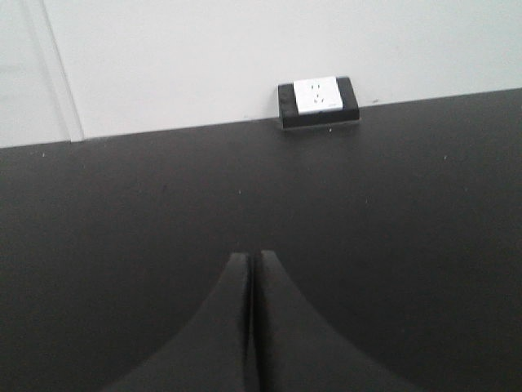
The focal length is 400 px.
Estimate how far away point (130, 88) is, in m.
0.833
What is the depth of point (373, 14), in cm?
78.1
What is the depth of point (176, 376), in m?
0.061
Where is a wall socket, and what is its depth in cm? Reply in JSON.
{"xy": [318, 95], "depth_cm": 78.8}
